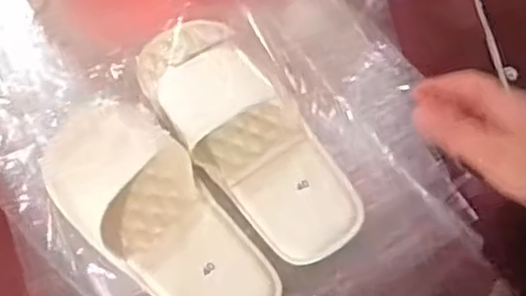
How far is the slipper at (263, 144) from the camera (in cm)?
52.5
